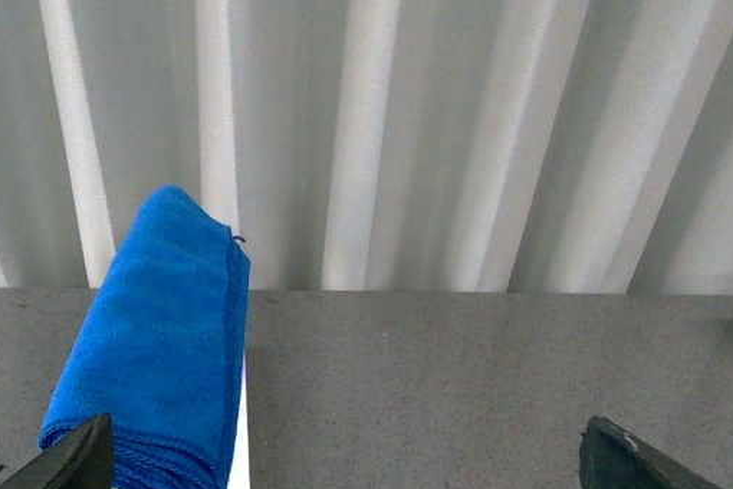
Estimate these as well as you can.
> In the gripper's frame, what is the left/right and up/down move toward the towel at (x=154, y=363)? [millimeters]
Left: 80mm, then down: 103mm
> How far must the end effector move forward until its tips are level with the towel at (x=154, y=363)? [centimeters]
17.4cm
